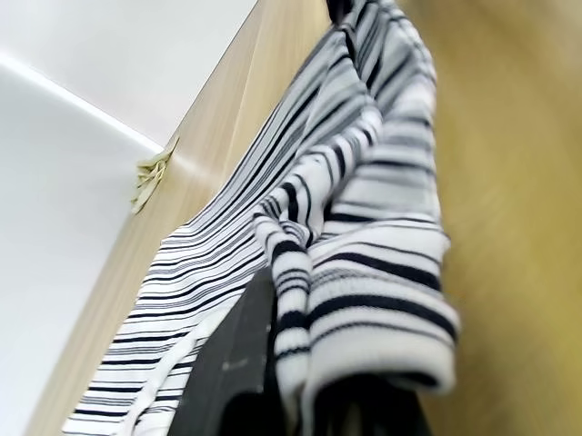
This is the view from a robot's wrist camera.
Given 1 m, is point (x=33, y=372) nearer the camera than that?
yep
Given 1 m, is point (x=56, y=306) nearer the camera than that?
yep
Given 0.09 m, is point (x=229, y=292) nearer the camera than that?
nope
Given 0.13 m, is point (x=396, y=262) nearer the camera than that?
yep
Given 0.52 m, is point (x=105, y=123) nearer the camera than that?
nope
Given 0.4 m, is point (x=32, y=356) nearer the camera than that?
nope
